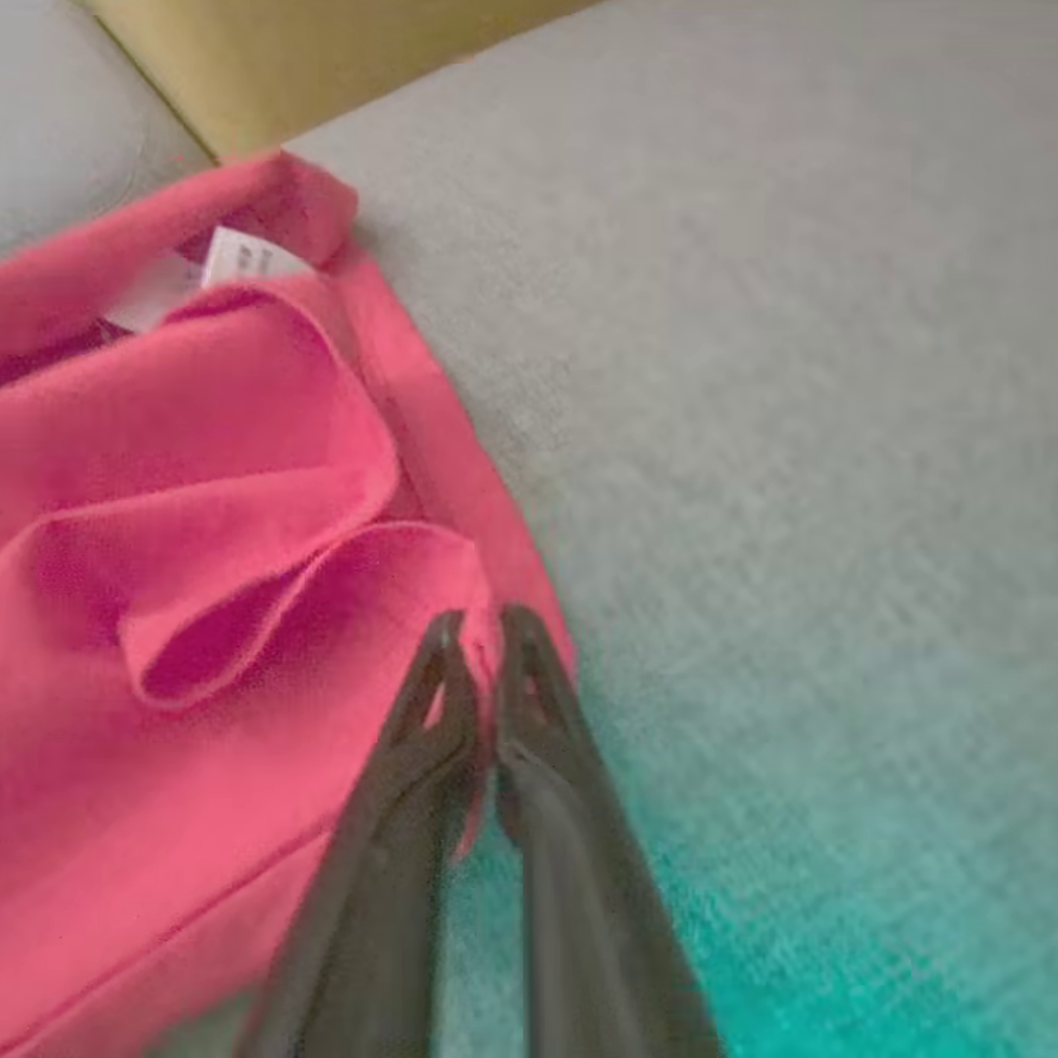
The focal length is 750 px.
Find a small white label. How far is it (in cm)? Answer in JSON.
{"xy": [167, 279], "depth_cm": 17.0}
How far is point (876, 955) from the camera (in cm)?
9.2
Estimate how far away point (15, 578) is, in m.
0.118
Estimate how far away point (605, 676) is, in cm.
11.9
